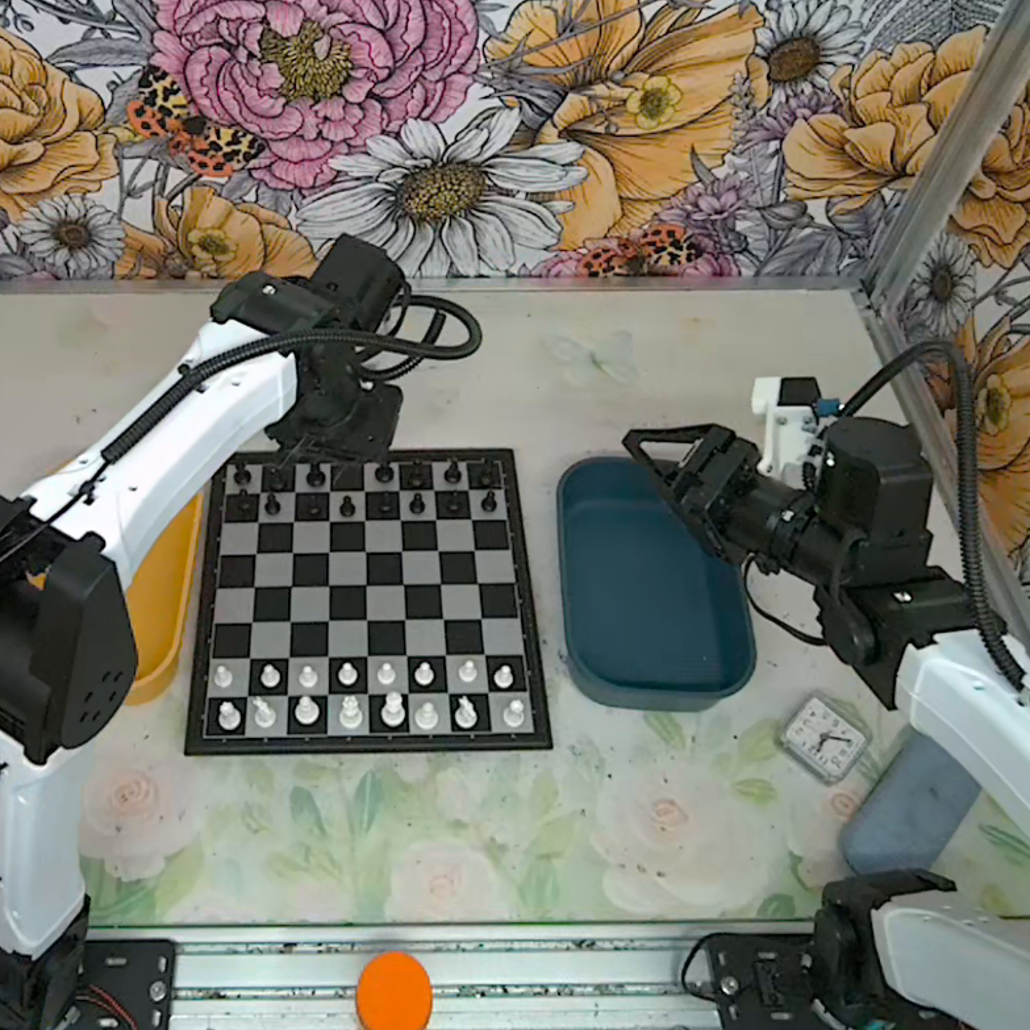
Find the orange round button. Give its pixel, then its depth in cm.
(393, 995), 67.0 cm
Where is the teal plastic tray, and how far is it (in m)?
(655, 617), 0.932 m
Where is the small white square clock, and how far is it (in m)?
(821, 735), 0.863 m
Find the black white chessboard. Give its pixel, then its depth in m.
(363, 600), 0.947 m
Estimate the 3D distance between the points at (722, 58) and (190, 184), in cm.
59.9
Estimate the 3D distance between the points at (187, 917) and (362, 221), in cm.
75.5
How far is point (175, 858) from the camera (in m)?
0.82
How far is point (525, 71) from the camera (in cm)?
105.0
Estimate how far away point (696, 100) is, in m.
1.08
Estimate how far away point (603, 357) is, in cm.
116.8
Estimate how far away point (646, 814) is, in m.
0.84
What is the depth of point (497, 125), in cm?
110.0
